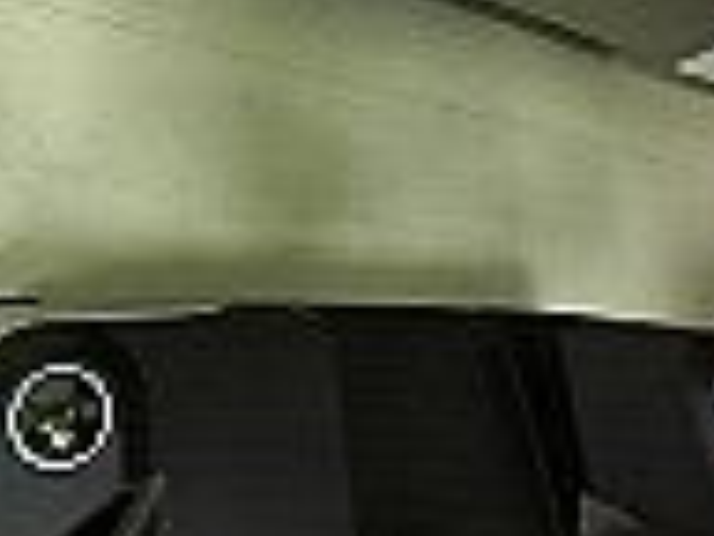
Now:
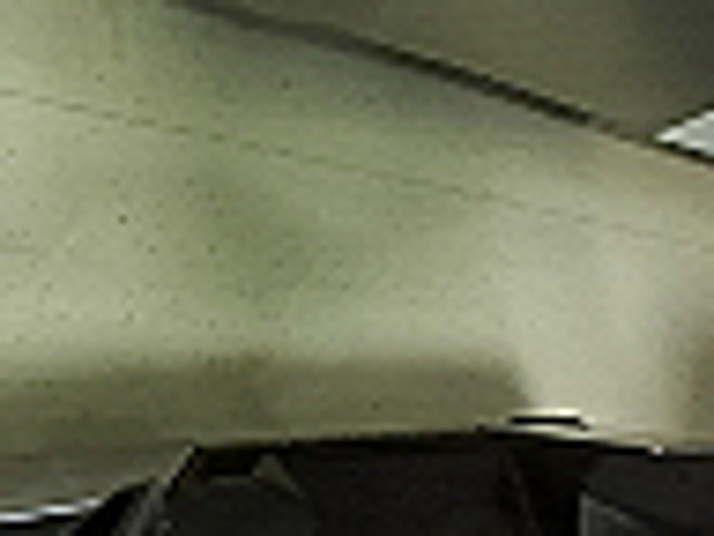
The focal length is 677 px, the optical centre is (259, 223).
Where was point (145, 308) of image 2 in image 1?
[198, 206]
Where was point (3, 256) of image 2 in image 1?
[80, 156]
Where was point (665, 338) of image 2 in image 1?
[673, 259]
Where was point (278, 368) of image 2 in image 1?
[312, 262]
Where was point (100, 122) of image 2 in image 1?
[160, 44]
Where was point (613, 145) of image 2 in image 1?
[635, 77]
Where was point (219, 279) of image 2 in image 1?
[262, 184]
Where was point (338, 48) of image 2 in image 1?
out of view
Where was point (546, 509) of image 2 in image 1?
[530, 362]
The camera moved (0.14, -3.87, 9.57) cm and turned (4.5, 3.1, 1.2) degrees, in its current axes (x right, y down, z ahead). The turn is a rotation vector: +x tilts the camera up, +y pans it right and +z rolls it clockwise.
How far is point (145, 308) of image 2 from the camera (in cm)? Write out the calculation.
Same point in image 1: (198, 206)
Lens distortion: small
Corrected for the turn = (198, 206) rotated by (-4.5, -3.1, -1.2) degrees = (161, 261)
Parallax in y = 261 - 308 = -47 px
Pixels from centre = 261 - 223 = 38 px
Depth = (focal length * move down - pixels from centre * move ahead) / parallax = (677 * (-3.87) - 38 * 9.57) / (-47) = (-2619.99 - 363.66) / (-47) = -2983.65 / (-47) = 63.5 cm
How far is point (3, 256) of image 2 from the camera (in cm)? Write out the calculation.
Same point in image 1: (80, 156)
Lens distortion: small
Corrected for the turn = (80, 156) rotated by (-4.5, -3.1, -1.2) degrees = (40, 213)
Parallax in y = 213 - 256 = -43 px
Pixels from centre = 213 - 223 = -10 px
Depth = (focal length * move down - pixels from centre * move ahead) / parallax = (677 * (-3.87) - (-10) * 9.57) / (-43) = (-2619.99 - (-95.7)) / (-43) = -2524.29 / (-43) = 58.7 cm
